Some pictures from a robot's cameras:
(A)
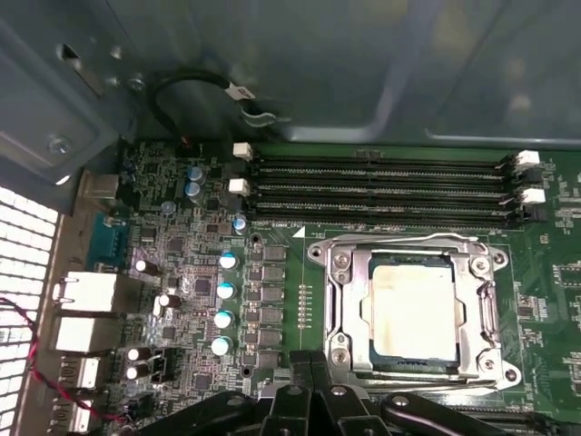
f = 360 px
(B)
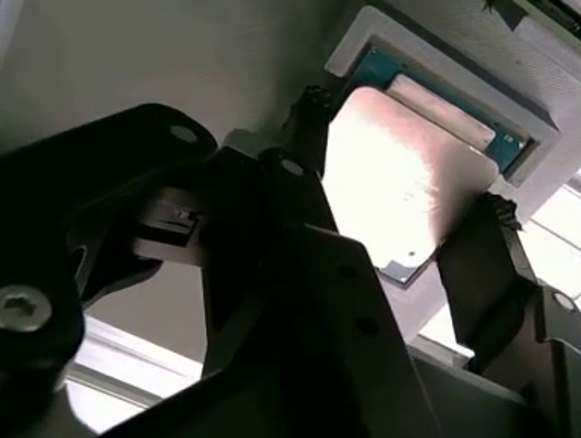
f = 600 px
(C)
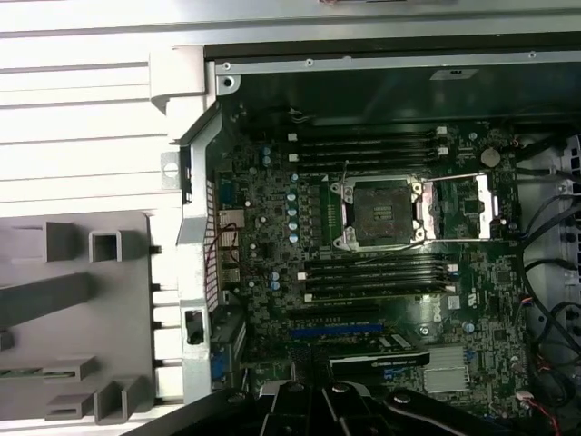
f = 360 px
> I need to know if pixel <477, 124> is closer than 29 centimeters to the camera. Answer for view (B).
Yep.
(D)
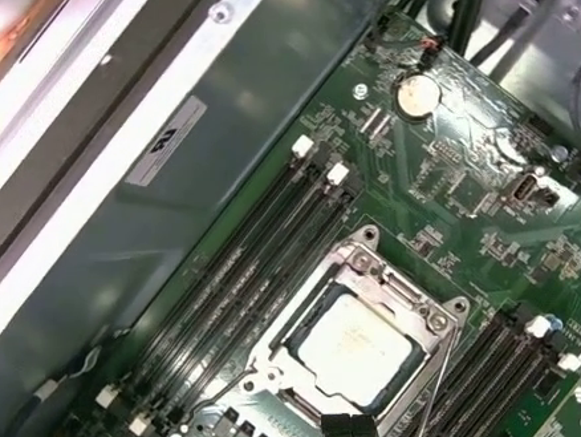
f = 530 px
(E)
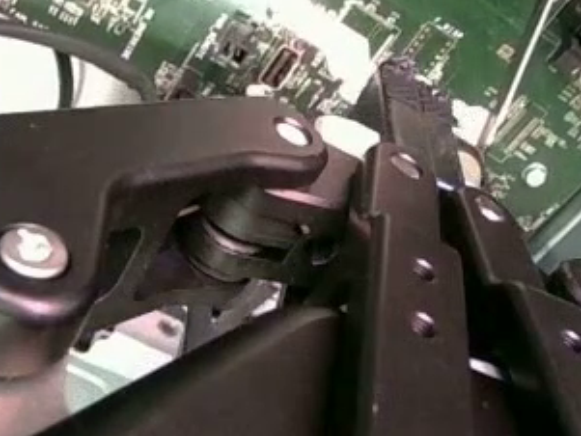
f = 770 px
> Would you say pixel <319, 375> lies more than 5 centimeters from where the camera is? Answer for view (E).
Yep.
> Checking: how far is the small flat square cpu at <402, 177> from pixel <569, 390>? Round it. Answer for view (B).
7 centimeters.
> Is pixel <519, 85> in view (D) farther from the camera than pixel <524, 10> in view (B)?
Yep.
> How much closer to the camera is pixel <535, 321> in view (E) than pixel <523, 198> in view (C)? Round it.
29 centimeters.
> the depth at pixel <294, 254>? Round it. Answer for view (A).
19 centimeters.
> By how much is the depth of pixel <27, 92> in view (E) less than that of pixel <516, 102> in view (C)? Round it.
8 centimeters.
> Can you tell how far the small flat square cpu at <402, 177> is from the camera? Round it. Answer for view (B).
14 centimeters.
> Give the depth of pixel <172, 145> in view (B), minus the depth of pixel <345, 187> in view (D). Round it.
-14 centimeters.
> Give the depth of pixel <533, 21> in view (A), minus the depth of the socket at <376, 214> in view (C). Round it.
-24 centimeters.
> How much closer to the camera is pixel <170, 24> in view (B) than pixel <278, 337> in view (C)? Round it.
21 centimeters.
